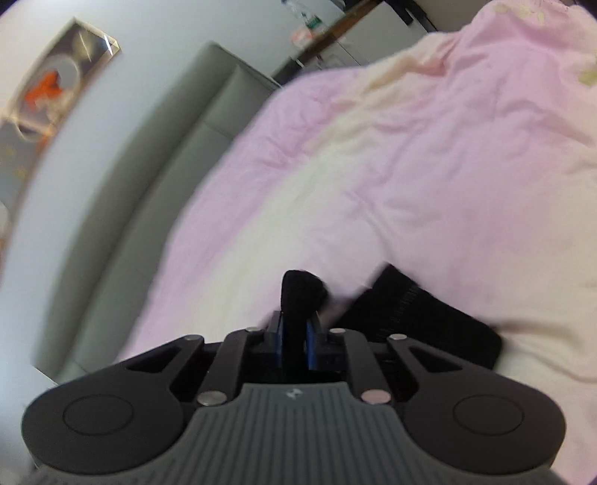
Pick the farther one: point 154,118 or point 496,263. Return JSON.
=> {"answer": "point 154,118"}
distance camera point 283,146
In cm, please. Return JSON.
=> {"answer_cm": 60.5}
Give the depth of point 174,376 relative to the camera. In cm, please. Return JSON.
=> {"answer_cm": 6.2}
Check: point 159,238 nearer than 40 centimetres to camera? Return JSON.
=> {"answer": false}
